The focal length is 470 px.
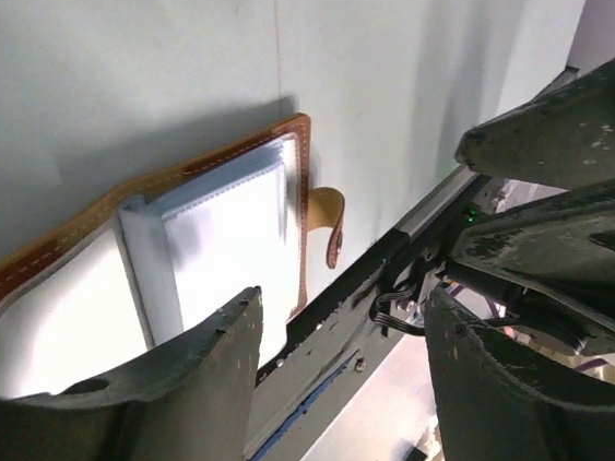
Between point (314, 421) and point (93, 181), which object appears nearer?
point (93, 181)

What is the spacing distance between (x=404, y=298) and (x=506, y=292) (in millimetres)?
76

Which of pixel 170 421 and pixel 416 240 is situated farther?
pixel 416 240

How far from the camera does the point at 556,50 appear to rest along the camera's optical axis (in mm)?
435

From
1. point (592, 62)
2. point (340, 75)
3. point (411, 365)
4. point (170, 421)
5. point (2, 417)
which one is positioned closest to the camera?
point (2, 417)

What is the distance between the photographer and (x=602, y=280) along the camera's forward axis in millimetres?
118

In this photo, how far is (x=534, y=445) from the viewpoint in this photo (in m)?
0.059

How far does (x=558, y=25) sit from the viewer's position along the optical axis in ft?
1.343

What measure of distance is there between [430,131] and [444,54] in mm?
47

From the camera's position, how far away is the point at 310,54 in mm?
174

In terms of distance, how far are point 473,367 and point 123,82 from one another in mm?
109

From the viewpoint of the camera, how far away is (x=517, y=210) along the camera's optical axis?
119 millimetres

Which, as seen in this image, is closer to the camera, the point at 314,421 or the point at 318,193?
the point at 318,193

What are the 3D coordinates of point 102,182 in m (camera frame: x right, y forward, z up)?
(-0.055, 0.132, 0.013)

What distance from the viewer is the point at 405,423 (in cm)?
57.9

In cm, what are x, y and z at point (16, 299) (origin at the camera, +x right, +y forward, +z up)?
(-7.2, 12.4, -1.7)

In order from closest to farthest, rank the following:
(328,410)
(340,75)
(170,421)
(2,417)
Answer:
(2,417) < (170,421) < (340,75) < (328,410)

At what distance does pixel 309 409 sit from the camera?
0.304m

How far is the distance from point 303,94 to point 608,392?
146mm

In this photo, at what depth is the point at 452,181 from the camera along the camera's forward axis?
13.88 inches

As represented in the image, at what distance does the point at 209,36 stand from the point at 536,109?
100 mm

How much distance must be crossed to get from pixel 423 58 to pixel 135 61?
16.2 centimetres

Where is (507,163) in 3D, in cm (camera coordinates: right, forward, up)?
(6.8, 15.3, 2.3)
